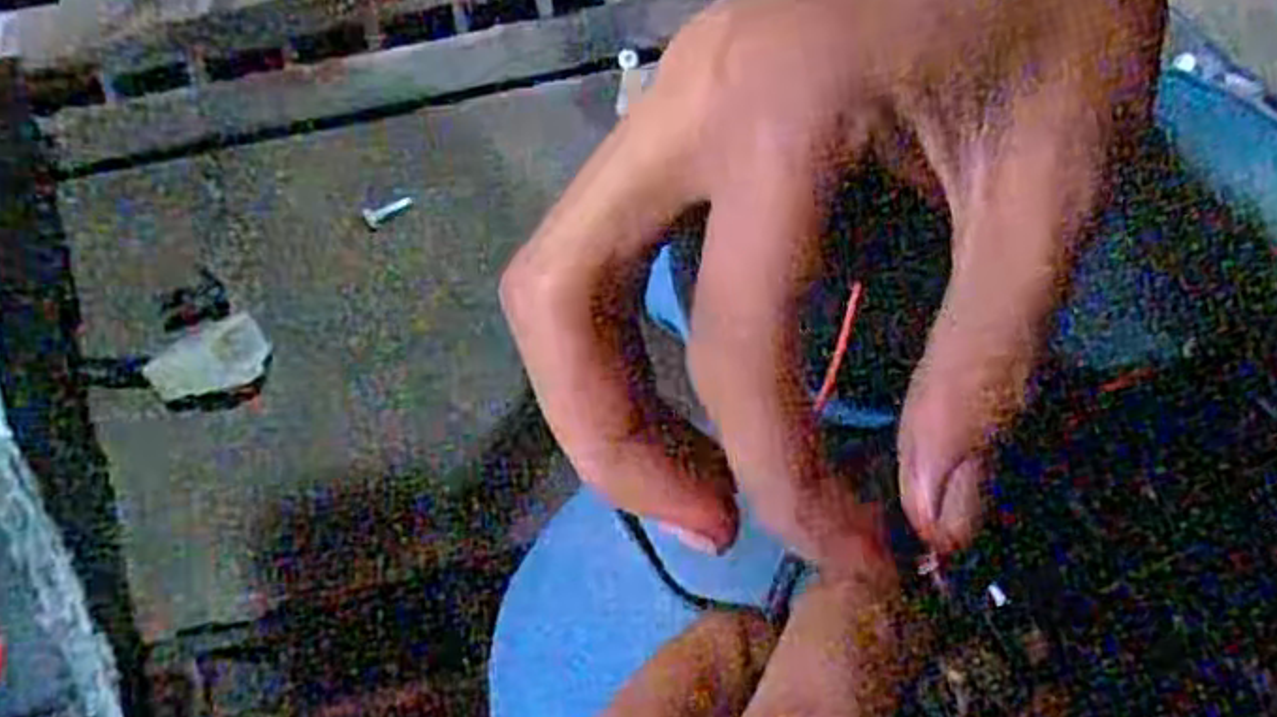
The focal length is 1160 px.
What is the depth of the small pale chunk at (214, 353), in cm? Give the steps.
Opposite edges: (148, 386), (269, 343)
Real size ≈ 4.1 cm
Size in pixels = sqrt((269 - 148)^2 + (386 - 343)^2) = 128 px
Depth = focal length * real size / size in pixels = 1160 * 4.1 / 128 = 37.2 cm
